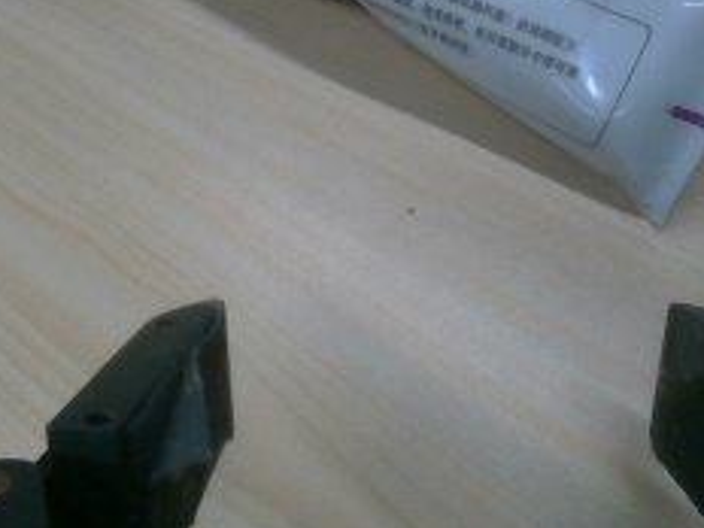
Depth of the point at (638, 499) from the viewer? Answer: 11 cm
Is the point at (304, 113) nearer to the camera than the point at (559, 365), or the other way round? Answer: the point at (559, 365)
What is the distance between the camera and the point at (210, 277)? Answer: 15 cm
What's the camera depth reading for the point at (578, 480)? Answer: 12 cm
